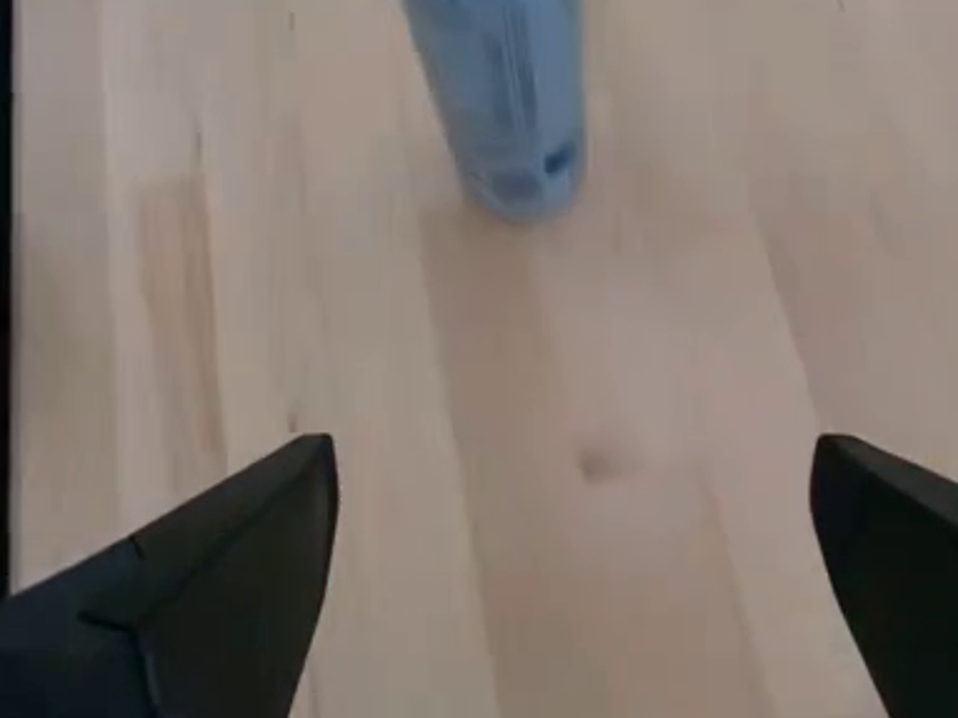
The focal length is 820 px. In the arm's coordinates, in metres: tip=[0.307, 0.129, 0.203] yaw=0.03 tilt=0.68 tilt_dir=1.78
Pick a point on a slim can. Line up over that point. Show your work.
Slim can: at (489, 43)
Where the gripper would land: (617, 561)
Offset right in the image ≈ -0.029 m
Offset up in the image ≈ 0.143 m
Image right, in the arm's axes = (cos(yaw), sin(yaw)) = (cos(0.03), sin(0.03)) = (1.000, 0.030)
Image up, in the arm's axes = (-sin(yaw), cos(yaw)) = (-0.030, 1.000)
Move = offset right × image right + offset up × image up = -0.029 × (1.000, 0.030) + 0.143 × (-0.030, 1.000) = (-0.033, 0.142) m
Target = tip + move = (0.307, 0.129) + (-0.033, 0.142) = (0.274, 0.271) m
Length of the move = √((-0.033)² + 0.142²) = 0.146 m
Lined up already (within 0.02 m)? 0.146 ≥ 0.02, so no
